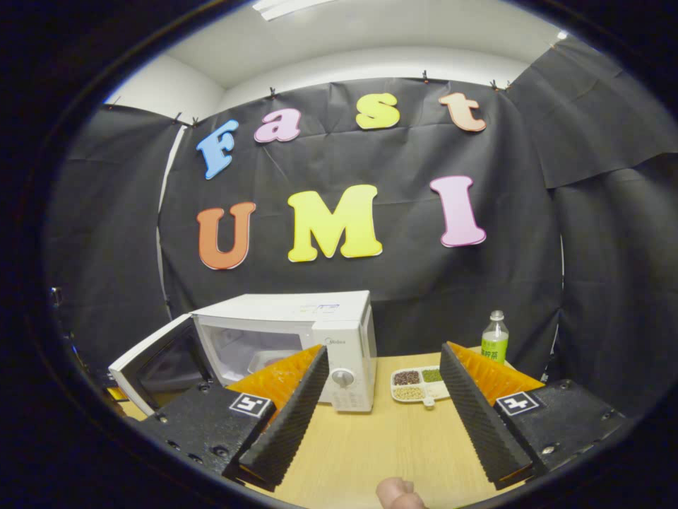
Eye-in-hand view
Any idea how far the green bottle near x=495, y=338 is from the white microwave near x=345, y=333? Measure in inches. 12.7
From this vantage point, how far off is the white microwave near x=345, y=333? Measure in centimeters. 34.6
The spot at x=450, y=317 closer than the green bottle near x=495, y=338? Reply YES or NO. NO
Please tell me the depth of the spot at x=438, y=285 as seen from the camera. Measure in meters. 0.691
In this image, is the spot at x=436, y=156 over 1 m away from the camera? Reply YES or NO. NO
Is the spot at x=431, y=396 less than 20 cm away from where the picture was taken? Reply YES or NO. NO
